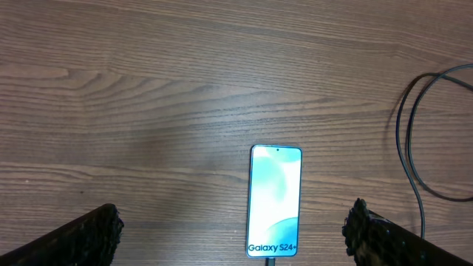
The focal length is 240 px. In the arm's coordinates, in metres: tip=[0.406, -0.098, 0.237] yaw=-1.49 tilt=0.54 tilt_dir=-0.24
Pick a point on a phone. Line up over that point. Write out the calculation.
Phone: pixel (276, 159)
Spot straight below the gripper: (203, 166)
Gap right in the image ≈ 0.103 m
Gap up in the image ≈ 0.010 m
Image right, in the arm's axes = (cos(yaw), sin(yaw)) = (cos(-1.49), sin(-1.49)) = (0.081, -0.997)
Image up, in the arm's axes = (-sin(yaw), cos(yaw)) = (0.997, 0.081)
Move = gap right × image right + gap up × image up = 0.103 × (0.081, -0.997) + 0.010 × (0.997, 0.081) = (0.018, -0.102) m
New position = tip + move = (0.406, -0.098) + (0.018, -0.102) = (0.424, -0.200) m
Length of the move = √(0.018² + (-0.102)²) = 0.104 m
Lined up to begin with (within 0.02 m)? 0.104 ≥ 0.02, so no
